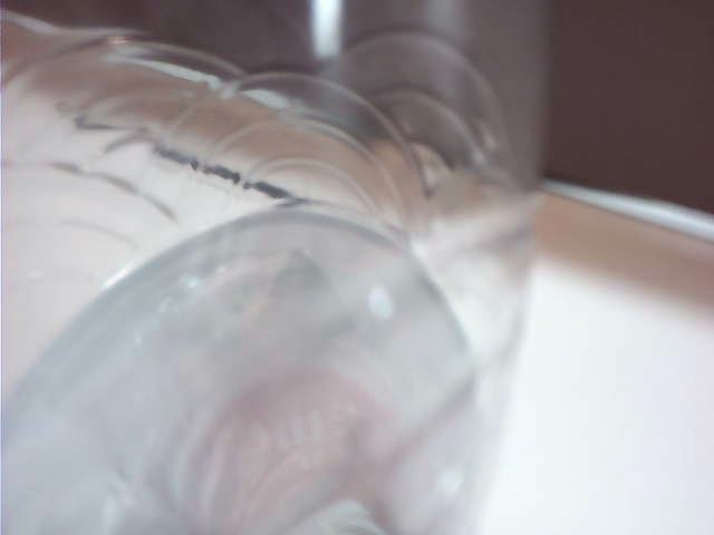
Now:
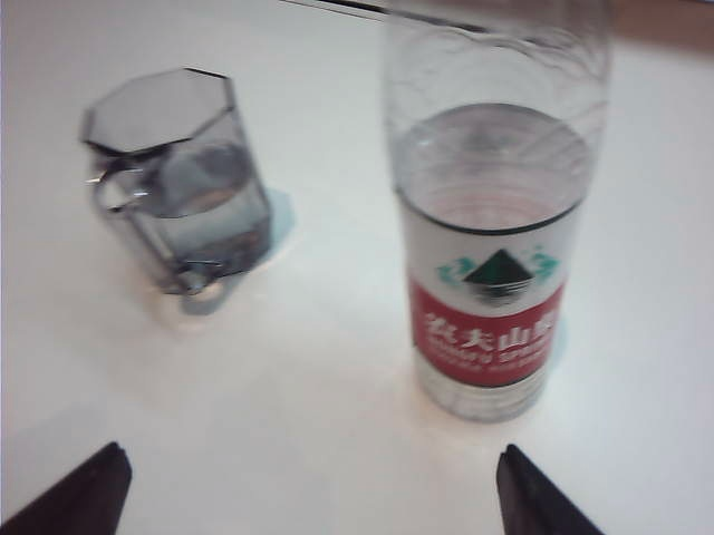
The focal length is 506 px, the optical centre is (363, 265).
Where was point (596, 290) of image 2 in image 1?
out of view
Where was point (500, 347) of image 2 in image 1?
out of view
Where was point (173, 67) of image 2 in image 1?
out of view
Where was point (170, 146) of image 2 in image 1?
out of view
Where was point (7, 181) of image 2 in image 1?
out of view
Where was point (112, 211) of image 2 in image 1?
out of view
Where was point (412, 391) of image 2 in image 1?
out of view
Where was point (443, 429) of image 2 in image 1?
out of view
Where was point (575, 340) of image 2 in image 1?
out of view
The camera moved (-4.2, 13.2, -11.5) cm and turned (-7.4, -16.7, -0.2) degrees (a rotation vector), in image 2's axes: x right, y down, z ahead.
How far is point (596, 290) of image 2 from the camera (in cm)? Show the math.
In image 1: out of view, so can't triangulate
Estimated depth ≈ 28.6 cm
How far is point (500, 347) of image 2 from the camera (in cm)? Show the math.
In image 1: out of view, so can't triangulate
Estimated depth ≈ 18.7 cm
